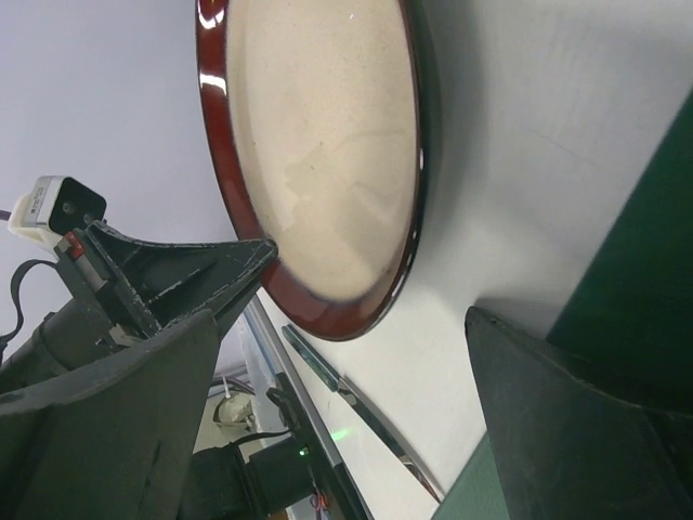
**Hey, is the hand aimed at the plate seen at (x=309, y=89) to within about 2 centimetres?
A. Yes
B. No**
B

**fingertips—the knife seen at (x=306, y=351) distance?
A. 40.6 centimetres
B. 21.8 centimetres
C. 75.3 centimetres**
B

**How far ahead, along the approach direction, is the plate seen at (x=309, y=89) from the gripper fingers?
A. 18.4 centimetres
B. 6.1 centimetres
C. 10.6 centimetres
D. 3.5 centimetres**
C

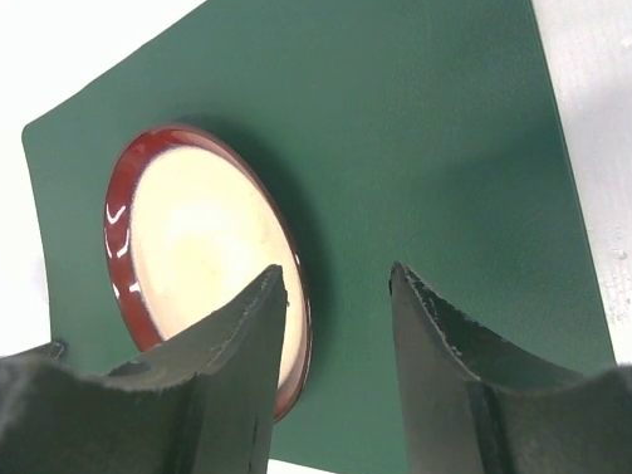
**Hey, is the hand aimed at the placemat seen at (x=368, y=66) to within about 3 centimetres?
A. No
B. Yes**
B

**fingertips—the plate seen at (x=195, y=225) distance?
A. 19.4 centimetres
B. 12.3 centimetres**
A

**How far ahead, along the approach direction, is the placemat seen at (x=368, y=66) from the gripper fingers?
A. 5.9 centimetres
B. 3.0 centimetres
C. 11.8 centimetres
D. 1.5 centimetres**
C

